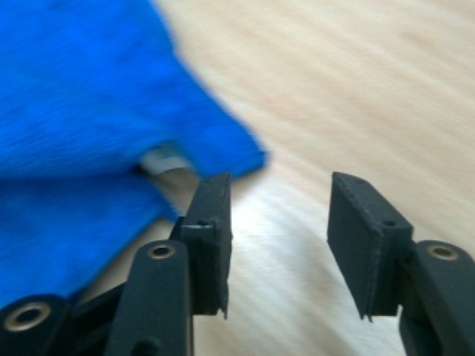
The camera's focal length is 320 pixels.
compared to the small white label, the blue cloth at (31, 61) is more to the left in this shot.
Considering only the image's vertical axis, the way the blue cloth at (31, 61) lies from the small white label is up.
